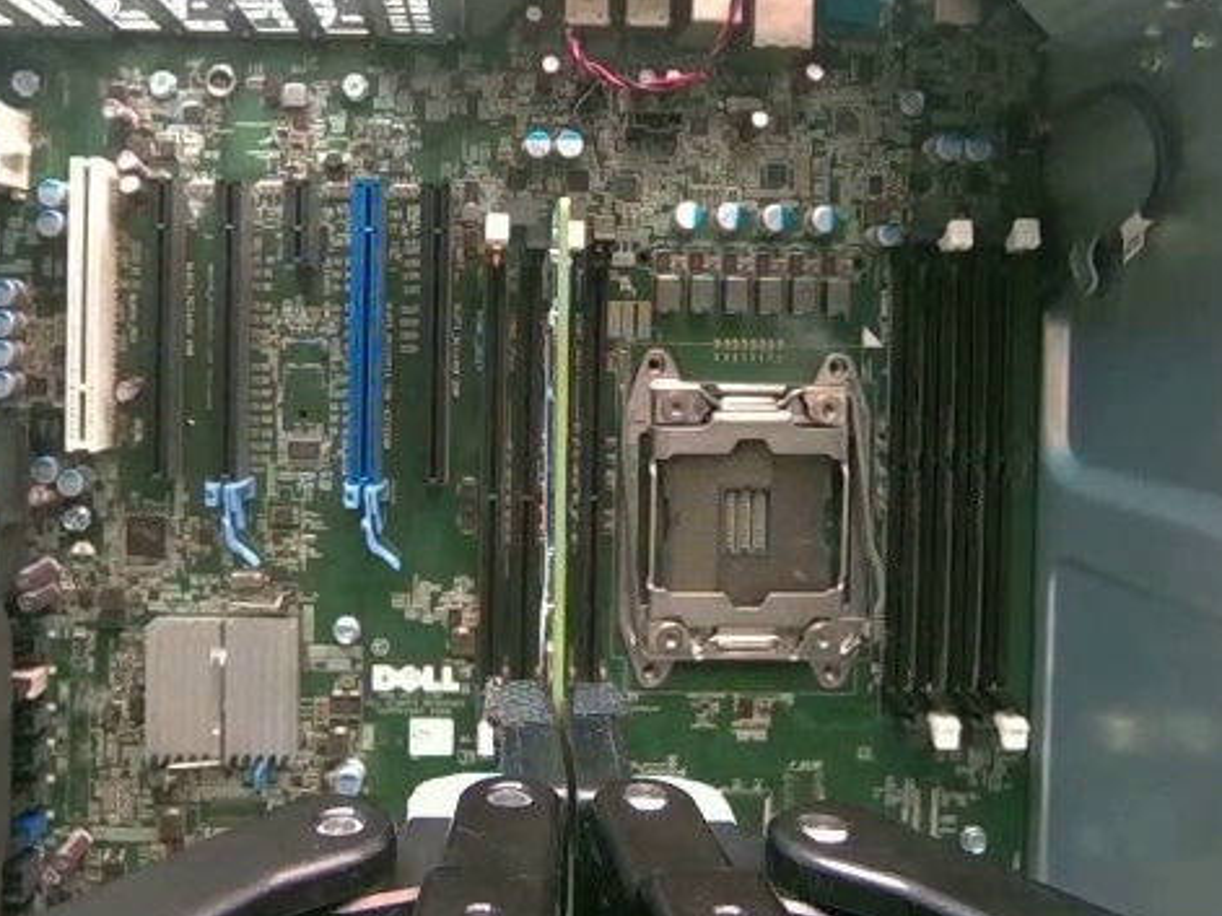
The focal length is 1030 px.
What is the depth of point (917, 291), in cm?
31.7
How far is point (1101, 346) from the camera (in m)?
0.296
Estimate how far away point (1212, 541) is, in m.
0.245
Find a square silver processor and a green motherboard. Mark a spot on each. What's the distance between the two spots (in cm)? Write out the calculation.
Square silver processor: at (221, 678), depth ≈ 30.9 cm
Green motherboard: at (745, 203), depth ≈ 31.8 cm
Gap across the image ≈ 21.7 cm
Depth gap = 31.8 - 30.9 = 0.9 cm
Distance = sqrt(gap across the image^2 + depth gap^2) = sqrt(21.7^2 + 0.9^2) = 21.7 cm
